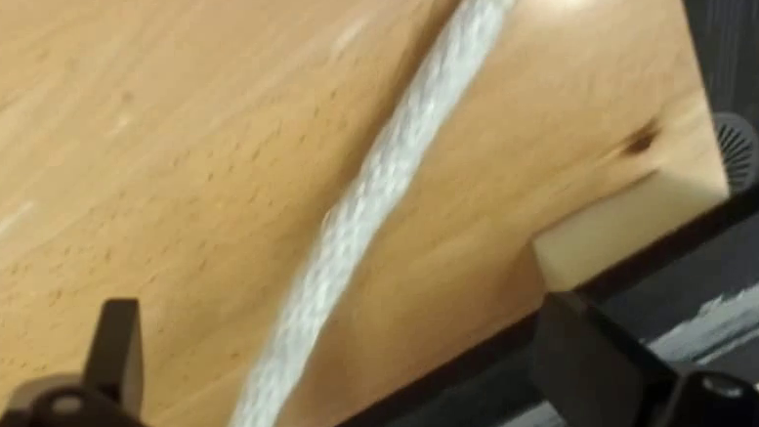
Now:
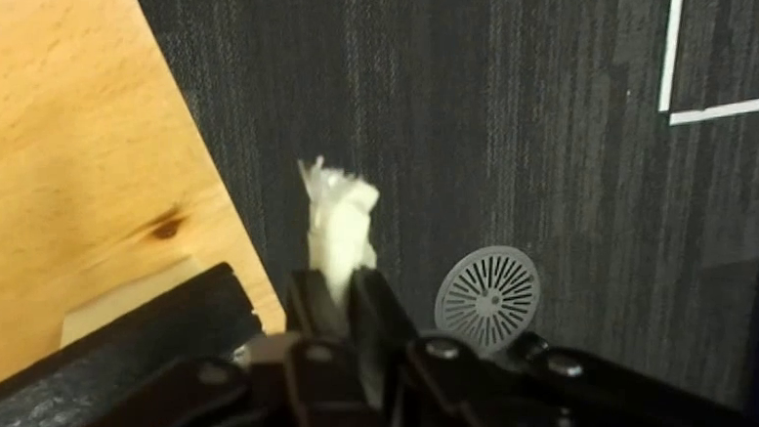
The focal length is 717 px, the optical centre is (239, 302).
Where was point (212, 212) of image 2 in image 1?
[688, 121]
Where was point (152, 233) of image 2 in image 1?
[626, 149]
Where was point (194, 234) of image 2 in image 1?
[667, 145]
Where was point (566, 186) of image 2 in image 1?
out of view
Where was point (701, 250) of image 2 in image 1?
out of view
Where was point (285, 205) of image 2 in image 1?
hidden
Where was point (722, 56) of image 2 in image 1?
out of view
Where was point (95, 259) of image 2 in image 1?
[567, 180]
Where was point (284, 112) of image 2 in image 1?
out of view
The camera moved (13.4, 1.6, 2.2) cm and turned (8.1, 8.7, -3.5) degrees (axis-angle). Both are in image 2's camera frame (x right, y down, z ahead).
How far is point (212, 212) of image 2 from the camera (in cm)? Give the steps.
In image 1: (688, 121)
Lens distortion: small
Corrected for the turn = (688, 121) rotated by (-8.1, -8.7, 3.5) degrees = (547, 257)
Disparity in x = 547 - 212 = 335 px
Pixels from centre = 547 - 239 = 308 px
Depth = (focal length × move right - pixels from centre × move ahead) / disparity = (717 × 13.4 - 308 × 2.2) / 335 = (9607.8 - 677.6) / 335 = 8930.2 / 335 = 26.7 cm
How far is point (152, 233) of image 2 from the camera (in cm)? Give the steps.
In image 1: (626, 149)
Lens distortion: small
Corrected for the turn = (626, 149) rotated by (-8.1, -8.7, 3.5) degrees = (495, 278)
Disparity in x = 495 - 152 = 343 px
Pixels from centre = 495 - 239 = 256 px
Depth = (focal length × move right - pixels from centre × move ahead) / disparity = (717 × 13.4 - 256 × 2.2) / 343 = (9607.8 - 563.2) / 343 = 9044.6 / 343 = 26.4 cm
